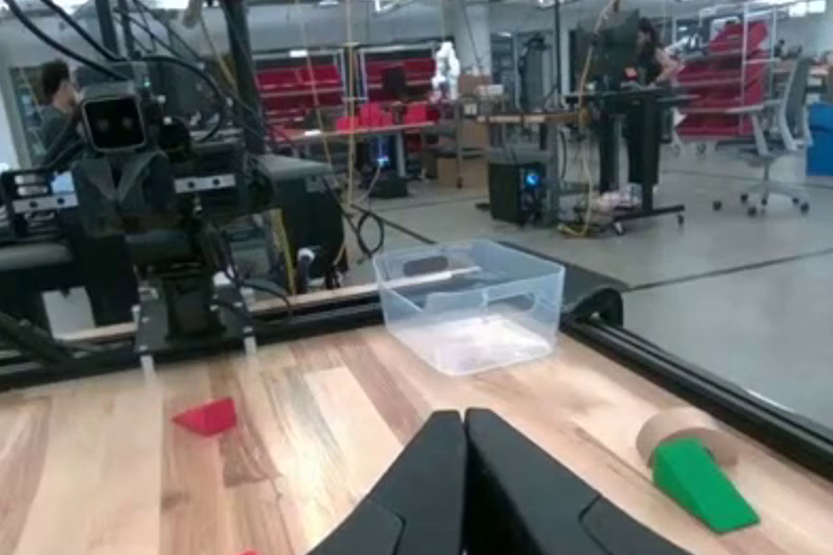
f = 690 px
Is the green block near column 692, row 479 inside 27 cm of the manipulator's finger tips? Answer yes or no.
No.
